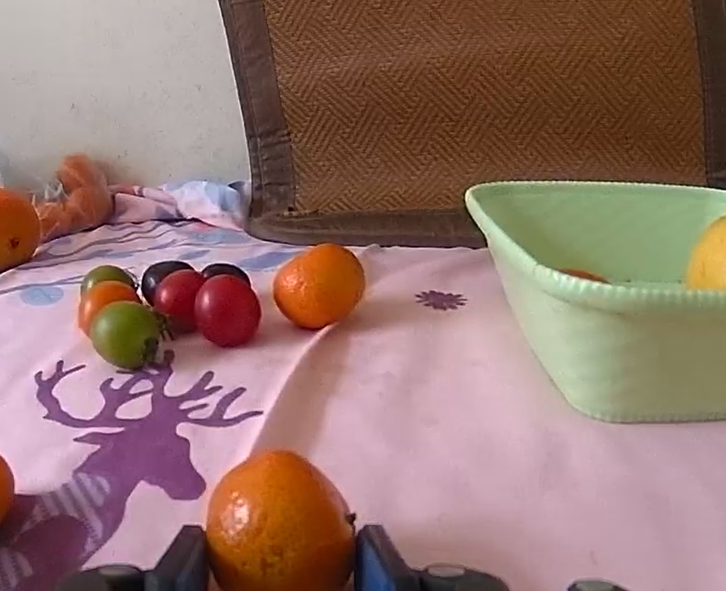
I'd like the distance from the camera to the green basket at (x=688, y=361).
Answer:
Looks like 203 millimeters.
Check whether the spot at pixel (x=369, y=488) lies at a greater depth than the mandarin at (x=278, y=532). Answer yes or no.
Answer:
yes
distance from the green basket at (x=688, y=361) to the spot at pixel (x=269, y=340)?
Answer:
I'd say 174 millimeters.
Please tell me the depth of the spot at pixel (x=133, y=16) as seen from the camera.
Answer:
Roughly 529 millimeters.
